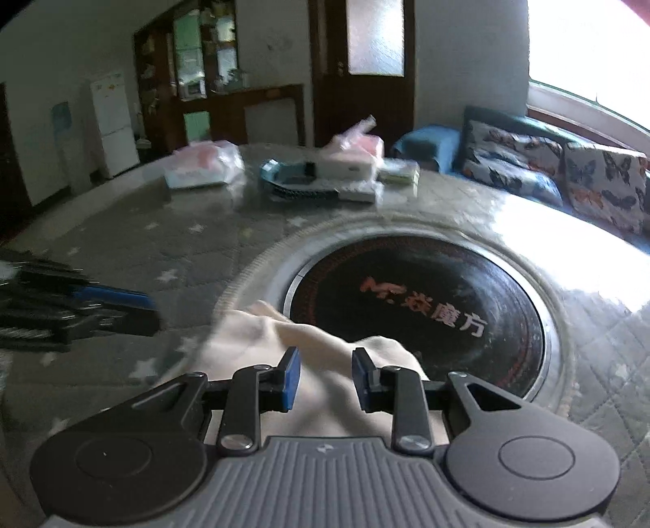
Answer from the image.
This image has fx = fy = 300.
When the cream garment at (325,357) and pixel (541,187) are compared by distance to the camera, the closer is the cream garment at (325,357).
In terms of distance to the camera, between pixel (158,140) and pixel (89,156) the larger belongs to pixel (158,140).
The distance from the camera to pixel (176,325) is 23cm.
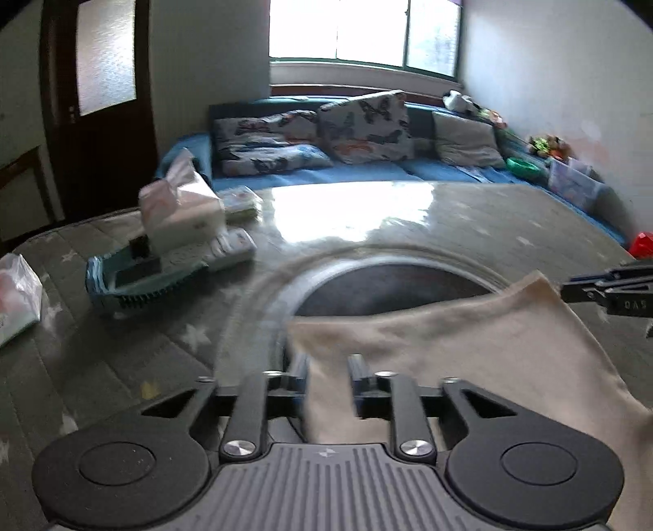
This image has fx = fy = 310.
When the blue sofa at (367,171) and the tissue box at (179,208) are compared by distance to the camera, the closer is the tissue box.
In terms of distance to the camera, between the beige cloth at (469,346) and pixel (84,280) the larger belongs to pixel (84,280).
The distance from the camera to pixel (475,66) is 220cm.
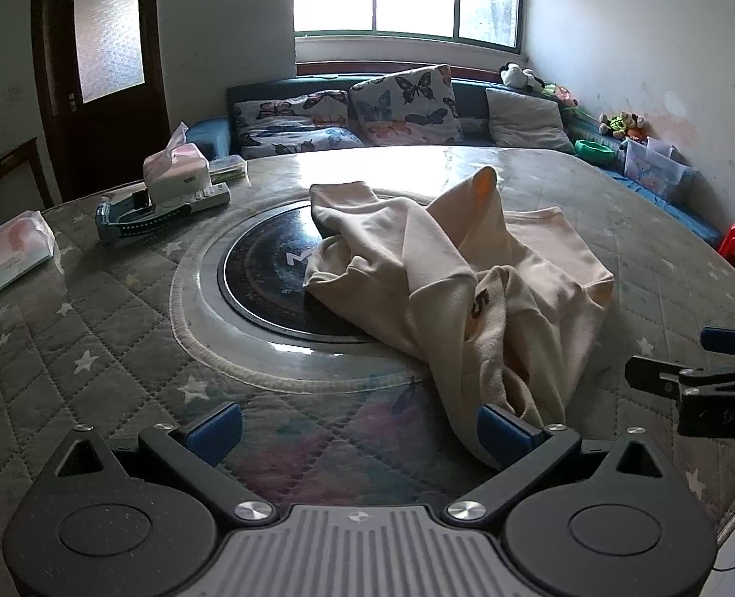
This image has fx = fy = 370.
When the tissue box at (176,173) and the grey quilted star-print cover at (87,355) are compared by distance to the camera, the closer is the grey quilted star-print cover.
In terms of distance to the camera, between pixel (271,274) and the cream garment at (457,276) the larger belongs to pixel (271,274).
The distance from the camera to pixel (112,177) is 190cm.
